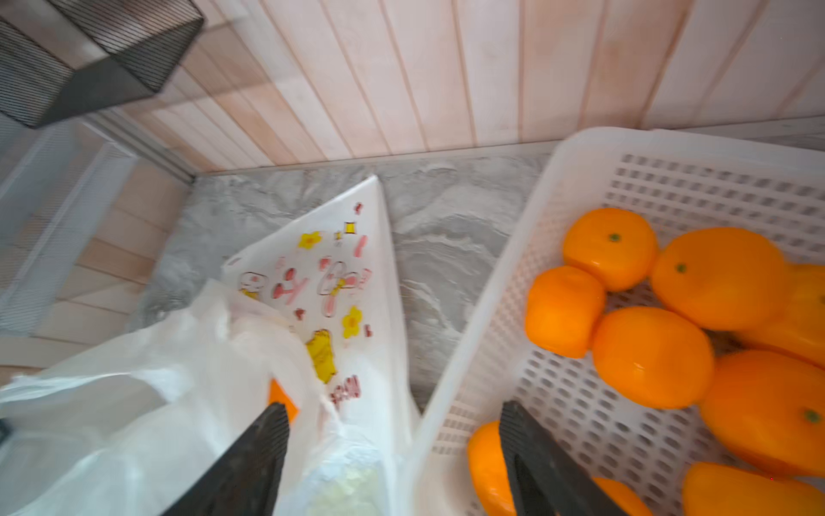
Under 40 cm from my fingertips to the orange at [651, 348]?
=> Yes.
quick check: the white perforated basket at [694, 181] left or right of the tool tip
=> Right!
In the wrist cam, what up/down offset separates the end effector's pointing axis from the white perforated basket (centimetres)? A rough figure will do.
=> Offset is 3 cm up.
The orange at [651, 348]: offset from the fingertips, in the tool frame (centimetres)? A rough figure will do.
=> Shift 19 cm right, 7 cm down and 10 cm forward.
